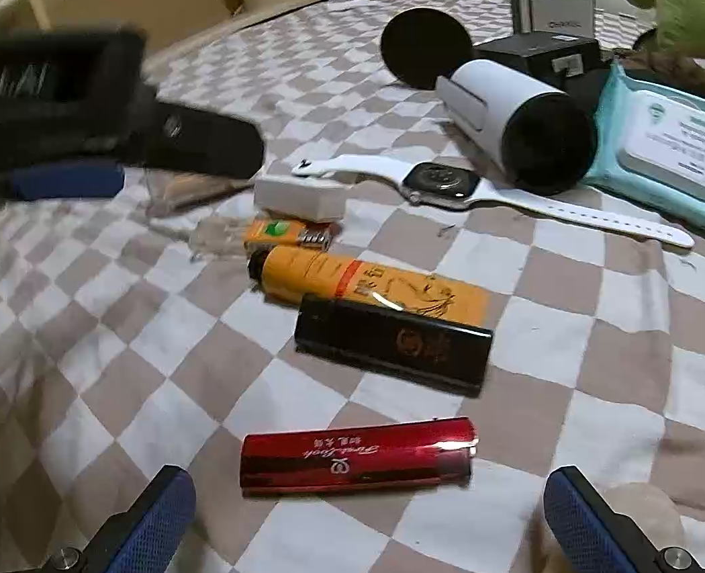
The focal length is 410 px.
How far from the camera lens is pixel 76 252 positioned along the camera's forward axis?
26.4 cm

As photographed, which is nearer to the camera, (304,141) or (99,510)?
(99,510)

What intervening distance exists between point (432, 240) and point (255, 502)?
15.2cm

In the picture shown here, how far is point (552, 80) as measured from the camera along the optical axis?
31.9 centimetres

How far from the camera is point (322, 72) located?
47.4 cm

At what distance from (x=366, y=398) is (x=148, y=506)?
0.091 m

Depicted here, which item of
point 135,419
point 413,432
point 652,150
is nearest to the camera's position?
point 413,432

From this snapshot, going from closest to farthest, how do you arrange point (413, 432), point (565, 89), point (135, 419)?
point (413, 432), point (135, 419), point (565, 89)

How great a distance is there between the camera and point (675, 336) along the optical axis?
5.53 inches

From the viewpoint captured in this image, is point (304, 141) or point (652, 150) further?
point (304, 141)

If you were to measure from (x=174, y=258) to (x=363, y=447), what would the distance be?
17.4cm

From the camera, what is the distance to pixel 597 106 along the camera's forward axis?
249mm

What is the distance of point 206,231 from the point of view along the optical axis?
0.807 ft

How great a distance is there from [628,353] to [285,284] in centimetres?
15.4

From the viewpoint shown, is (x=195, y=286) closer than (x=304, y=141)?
Yes

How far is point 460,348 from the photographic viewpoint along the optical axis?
14.7 centimetres

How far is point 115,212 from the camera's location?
29.5 cm

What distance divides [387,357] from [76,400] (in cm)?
15.3

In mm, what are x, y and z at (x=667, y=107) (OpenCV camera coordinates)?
(195, -125, 190)

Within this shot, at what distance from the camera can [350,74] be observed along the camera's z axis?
463 mm

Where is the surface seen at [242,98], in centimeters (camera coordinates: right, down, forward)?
(-12.9, -22.4, 44.0)

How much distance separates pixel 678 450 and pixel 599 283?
0.087 m

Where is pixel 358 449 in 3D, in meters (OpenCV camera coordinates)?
(0.002, 0.052, 0.127)
